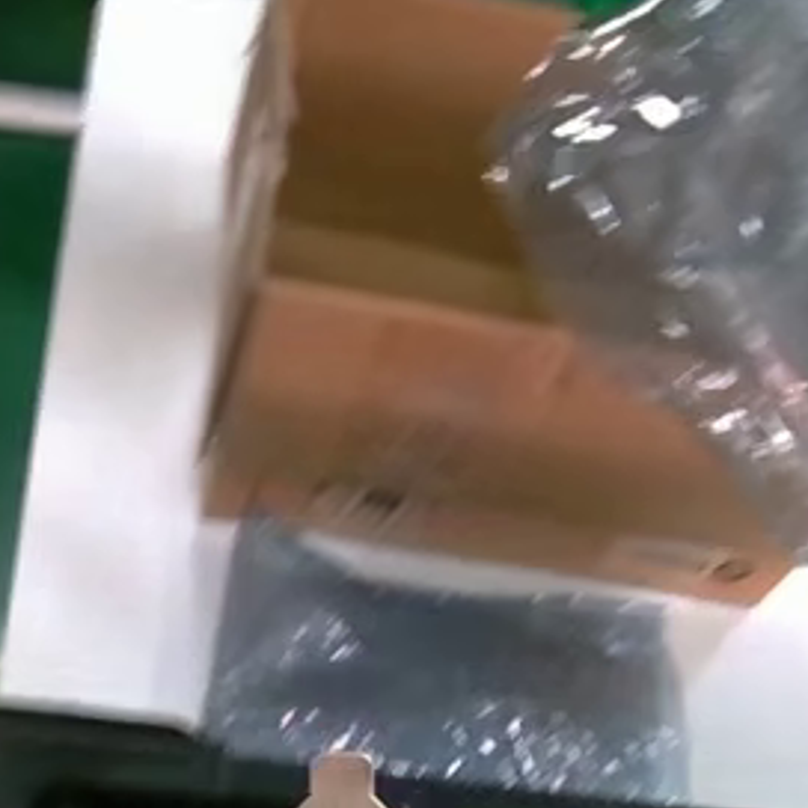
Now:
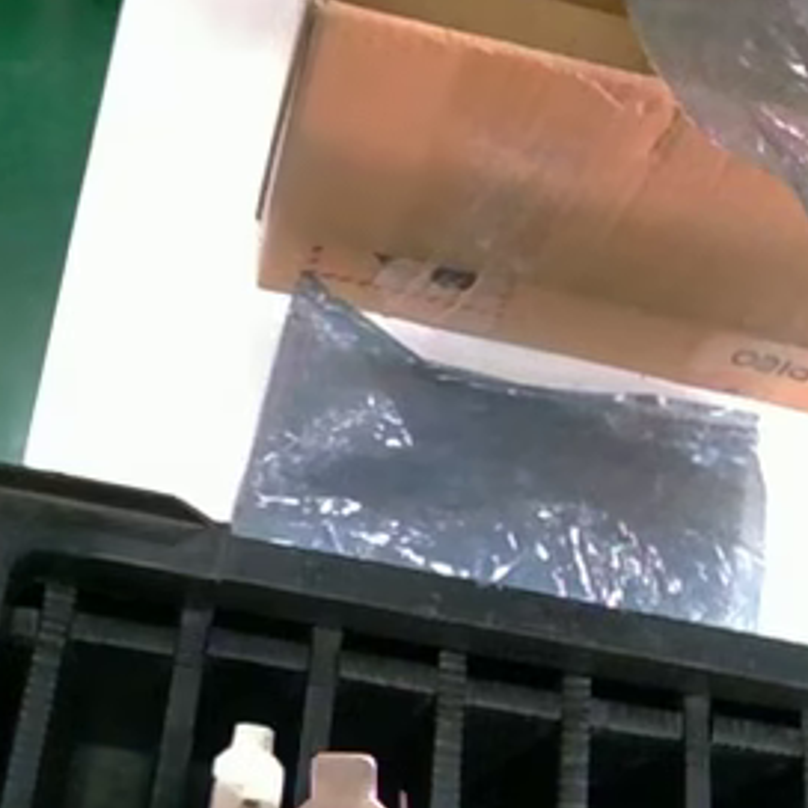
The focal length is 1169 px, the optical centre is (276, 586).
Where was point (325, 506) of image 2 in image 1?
[286, 718]
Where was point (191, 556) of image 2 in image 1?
[196, 776]
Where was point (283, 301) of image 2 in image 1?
[230, 530]
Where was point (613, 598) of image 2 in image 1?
[557, 783]
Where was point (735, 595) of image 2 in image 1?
[664, 772]
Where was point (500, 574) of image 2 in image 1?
[454, 768]
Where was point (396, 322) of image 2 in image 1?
[334, 541]
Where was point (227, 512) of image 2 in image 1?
[198, 731]
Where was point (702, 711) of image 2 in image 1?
out of view
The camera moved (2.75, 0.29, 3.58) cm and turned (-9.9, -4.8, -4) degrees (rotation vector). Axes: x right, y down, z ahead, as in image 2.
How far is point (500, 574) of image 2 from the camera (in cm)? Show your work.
Same point in image 1: (454, 768)
Lens distortion: small
Without the rotation = (454, 768) rotated by (9.9, 4.8, 4) degrees = (547, 581)
Parallax in x = 547 - 500 = 47 px
Pixels from centre = 547 - 276 = 271 px
Depth = (focal length · move right - pixels from centre · move ahead) / parallax = (1169 · 2.75 - 271 · 3.58) / 47 = (3214.75 - 970.18) / 47 = 2244.57 / 47 = 47.8 cm
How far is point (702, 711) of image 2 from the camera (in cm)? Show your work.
Same point in image 1: out of view, so can't triangulate
Estimated depth ≈ 36.3 cm
